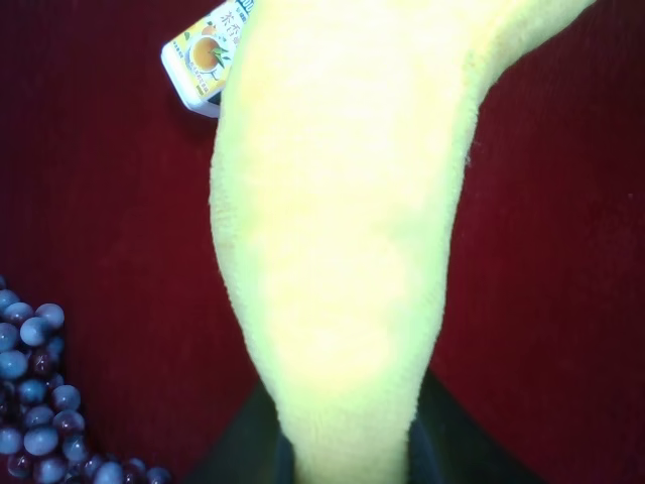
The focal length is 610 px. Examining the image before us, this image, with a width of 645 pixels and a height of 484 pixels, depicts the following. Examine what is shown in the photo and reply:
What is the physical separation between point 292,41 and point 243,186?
0.024 m

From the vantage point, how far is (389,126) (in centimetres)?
9.4

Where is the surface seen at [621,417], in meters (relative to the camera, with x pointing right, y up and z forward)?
(0.155, -0.091, 0.324)

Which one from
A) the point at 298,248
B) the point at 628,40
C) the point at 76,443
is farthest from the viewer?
the point at 76,443

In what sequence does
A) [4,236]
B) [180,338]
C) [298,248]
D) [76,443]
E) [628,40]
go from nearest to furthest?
[298,248] < [628,40] < [76,443] < [180,338] < [4,236]

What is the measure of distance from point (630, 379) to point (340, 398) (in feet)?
0.934

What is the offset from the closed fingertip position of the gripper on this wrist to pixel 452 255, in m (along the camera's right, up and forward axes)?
(0.067, 0.021, 0.225)

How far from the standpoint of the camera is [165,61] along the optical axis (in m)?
0.344

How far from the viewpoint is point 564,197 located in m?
0.327

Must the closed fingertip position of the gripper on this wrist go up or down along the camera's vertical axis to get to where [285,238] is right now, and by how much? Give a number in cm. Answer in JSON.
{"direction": "up", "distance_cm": 2.9}

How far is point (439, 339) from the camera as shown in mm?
347

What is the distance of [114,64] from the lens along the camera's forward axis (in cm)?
39.7

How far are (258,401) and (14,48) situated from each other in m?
0.411

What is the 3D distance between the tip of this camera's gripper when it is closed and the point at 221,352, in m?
0.275

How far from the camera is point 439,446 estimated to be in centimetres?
9.2

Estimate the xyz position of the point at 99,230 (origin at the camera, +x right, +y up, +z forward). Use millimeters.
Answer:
(-148, 9, 404)

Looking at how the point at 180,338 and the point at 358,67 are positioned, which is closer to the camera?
the point at 358,67

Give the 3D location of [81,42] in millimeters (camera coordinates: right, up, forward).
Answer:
(-159, 130, 403)

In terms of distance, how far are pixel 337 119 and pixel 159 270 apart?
0.321 meters

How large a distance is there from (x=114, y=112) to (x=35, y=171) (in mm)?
71

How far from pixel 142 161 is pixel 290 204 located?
324 millimetres

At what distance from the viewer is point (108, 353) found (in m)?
0.405

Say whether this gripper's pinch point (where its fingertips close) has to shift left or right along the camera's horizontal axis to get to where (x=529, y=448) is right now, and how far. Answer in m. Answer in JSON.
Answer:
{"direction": "right", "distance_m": 0.023}

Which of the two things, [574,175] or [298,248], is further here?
[574,175]

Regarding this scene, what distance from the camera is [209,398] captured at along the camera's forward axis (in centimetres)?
38.6

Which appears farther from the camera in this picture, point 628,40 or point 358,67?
point 628,40

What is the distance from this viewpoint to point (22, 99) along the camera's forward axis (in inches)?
16.42
